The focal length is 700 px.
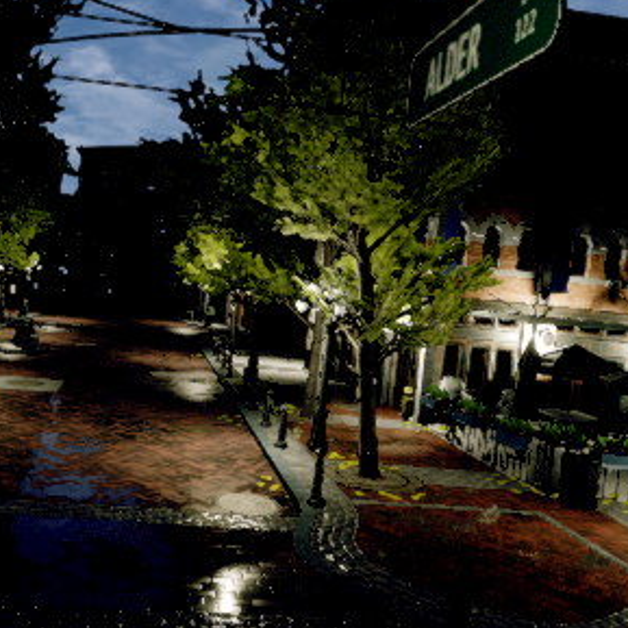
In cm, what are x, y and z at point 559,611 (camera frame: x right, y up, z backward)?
(276, -342, -857)

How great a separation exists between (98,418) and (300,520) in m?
7.35

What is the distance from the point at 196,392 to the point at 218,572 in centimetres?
1303

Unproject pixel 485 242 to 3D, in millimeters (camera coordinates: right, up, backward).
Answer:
(4525, 1978, -19599)

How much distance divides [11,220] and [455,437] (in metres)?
22.1

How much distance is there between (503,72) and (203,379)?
2132 cm

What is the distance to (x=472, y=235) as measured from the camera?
63.3 feet

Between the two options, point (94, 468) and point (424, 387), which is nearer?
point (94, 468)

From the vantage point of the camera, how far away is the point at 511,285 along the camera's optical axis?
19.6m

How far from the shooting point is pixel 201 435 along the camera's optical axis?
15271 mm

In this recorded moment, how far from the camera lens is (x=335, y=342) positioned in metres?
27.2

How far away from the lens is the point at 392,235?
13704 millimetres

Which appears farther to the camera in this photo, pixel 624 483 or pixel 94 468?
pixel 624 483

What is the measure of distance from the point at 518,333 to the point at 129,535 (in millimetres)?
13751

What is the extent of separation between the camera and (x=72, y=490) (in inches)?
412

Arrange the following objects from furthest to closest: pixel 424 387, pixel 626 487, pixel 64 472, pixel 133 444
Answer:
pixel 424 387
pixel 626 487
pixel 133 444
pixel 64 472

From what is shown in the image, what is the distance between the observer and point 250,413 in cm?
1772

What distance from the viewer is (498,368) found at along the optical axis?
27.2 m

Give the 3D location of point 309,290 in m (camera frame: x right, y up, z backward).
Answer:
(-0.15, 0.50, -14.03)

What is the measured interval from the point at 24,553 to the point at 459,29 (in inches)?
288

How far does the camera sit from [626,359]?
2070 cm

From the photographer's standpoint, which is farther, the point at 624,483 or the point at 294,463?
the point at 624,483

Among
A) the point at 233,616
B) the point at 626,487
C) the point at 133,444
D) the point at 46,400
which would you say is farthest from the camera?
the point at 46,400
